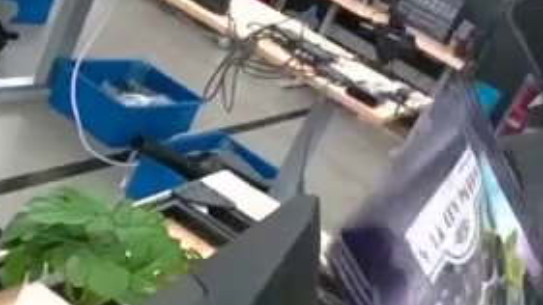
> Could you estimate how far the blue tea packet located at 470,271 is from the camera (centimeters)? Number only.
13.6
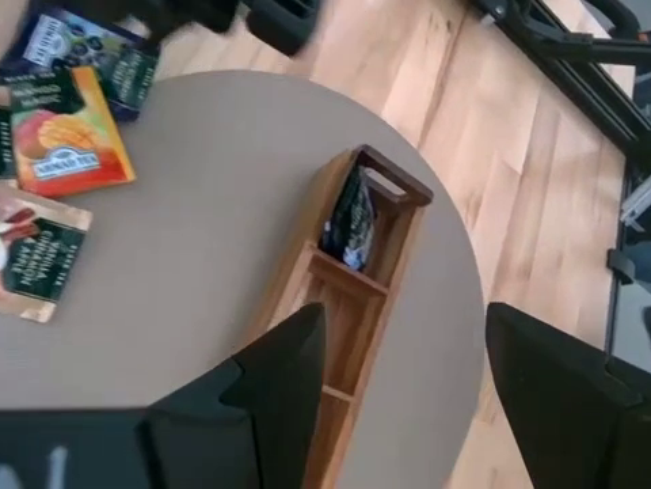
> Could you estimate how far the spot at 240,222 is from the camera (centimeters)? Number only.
32.3
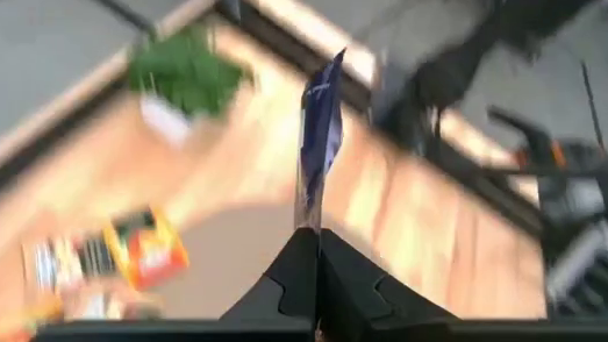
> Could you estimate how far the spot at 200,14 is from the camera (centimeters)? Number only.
60.3
